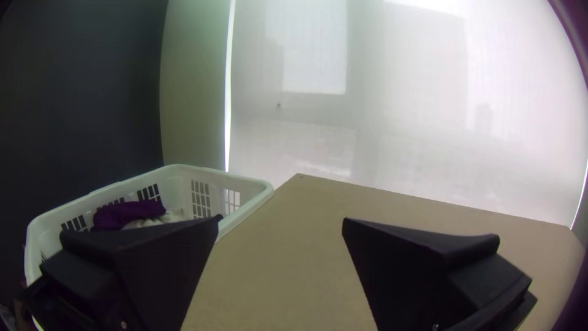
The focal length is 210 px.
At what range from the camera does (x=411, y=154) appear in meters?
0.558

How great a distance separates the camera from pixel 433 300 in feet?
0.135

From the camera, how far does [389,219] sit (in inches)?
12.88

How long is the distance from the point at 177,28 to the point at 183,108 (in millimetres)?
462

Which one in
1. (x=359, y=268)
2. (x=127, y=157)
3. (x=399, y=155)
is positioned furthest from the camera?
(x=127, y=157)

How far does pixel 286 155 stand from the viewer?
0.761 meters

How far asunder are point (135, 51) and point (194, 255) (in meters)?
1.258

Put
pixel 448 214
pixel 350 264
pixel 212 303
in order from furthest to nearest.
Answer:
pixel 448 214
pixel 350 264
pixel 212 303

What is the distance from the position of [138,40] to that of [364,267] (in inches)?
52.41

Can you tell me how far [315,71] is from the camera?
0.620 metres

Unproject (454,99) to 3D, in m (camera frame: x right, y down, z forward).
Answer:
(0.522, -0.208, 0.441)

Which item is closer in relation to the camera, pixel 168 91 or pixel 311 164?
pixel 311 164

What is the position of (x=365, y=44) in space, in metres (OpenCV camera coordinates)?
(0.262, -0.378, 0.519)

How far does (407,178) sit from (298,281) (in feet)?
1.788

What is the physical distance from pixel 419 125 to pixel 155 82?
4.299 ft

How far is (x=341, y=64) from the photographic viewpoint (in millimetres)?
576

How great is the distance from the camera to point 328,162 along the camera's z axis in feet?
2.282

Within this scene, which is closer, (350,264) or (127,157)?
(350,264)

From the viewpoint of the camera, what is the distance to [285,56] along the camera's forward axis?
64.6cm

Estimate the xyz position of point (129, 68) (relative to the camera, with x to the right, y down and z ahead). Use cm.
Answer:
(-80.9, -54.3, 83.4)

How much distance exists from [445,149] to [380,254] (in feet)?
2.106

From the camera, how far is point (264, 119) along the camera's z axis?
759 mm

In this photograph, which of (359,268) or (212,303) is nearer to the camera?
(359,268)
